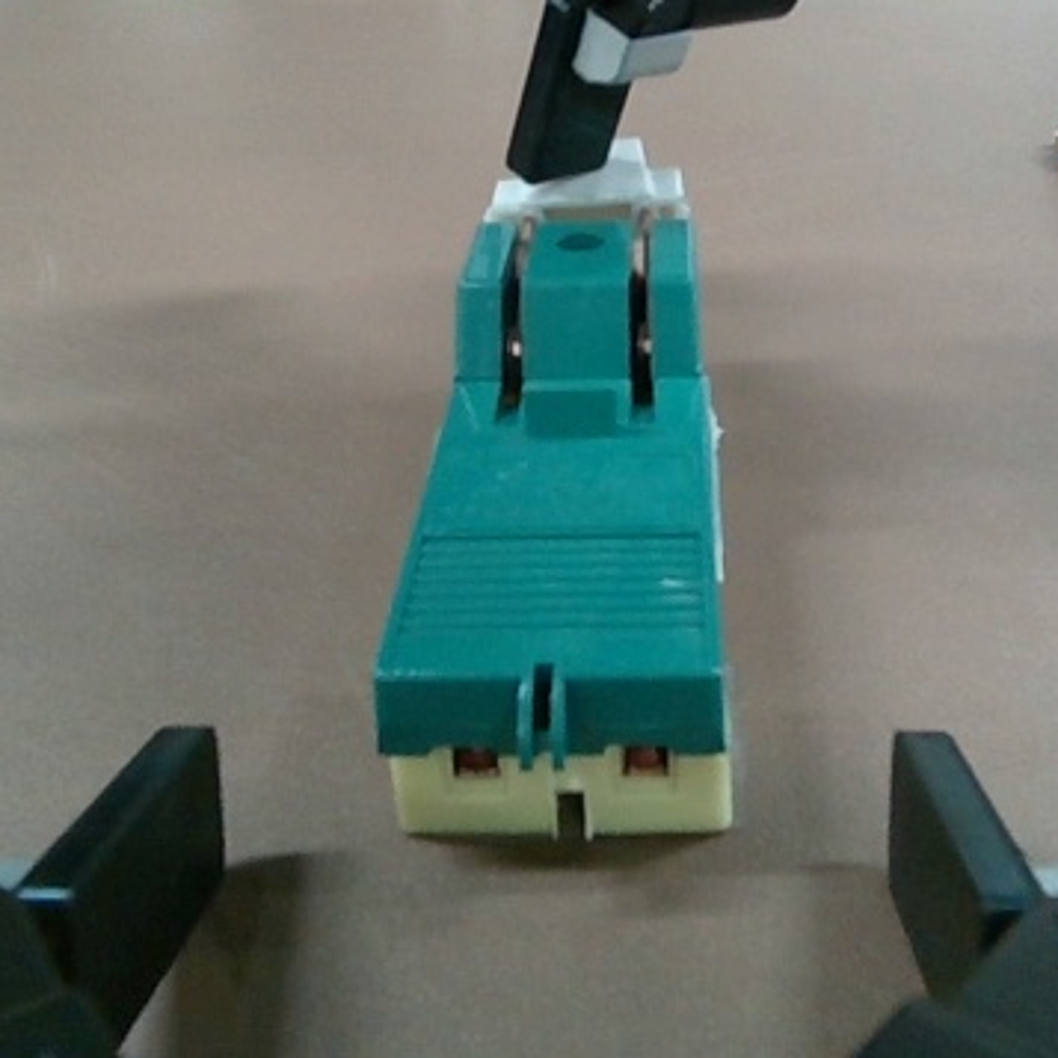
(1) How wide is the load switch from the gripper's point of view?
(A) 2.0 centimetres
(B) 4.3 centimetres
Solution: (B)
